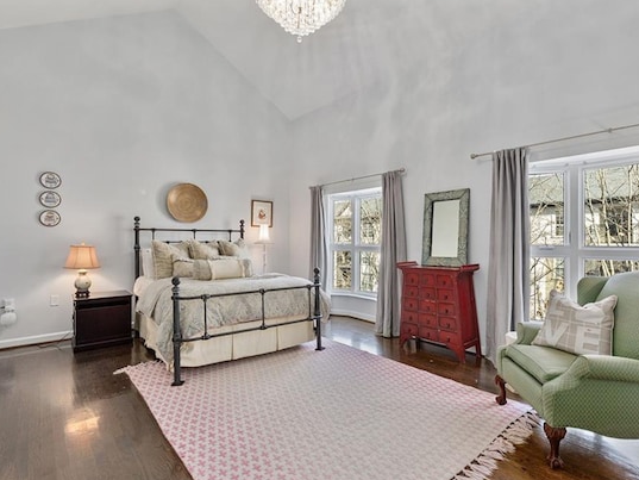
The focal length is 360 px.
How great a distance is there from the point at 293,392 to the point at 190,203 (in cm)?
346

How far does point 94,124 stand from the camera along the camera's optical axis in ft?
15.2

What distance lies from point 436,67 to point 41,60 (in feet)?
15.2

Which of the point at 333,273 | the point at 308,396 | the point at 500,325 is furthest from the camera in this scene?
the point at 333,273

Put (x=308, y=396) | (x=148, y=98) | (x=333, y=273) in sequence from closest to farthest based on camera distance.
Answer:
(x=308, y=396) → (x=148, y=98) → (x=333, y=273)

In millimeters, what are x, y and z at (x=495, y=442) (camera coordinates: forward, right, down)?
(2126, 1078, 1237)

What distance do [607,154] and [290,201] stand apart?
461 centimetres

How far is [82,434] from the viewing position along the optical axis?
2297 mm

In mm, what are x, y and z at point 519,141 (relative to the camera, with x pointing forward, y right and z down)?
(3464, 1985, -979)

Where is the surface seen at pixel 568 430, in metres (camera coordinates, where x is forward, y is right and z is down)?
(2.29, 1.65, 1.26)

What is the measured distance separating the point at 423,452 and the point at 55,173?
4875 mm

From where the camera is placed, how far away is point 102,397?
9.34 ft

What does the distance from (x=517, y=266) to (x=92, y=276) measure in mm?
4924

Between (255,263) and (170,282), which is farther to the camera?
(255,263)

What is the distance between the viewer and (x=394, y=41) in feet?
13.7

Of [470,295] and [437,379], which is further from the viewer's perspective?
[470,295]

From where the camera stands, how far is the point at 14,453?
6.90ft

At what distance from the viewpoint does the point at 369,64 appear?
466 cm

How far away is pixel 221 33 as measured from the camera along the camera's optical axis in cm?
526

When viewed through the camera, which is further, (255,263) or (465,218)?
(255,263)

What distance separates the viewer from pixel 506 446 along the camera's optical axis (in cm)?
209

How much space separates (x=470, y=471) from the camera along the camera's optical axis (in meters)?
1.88

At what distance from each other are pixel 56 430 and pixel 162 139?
12.7 feet
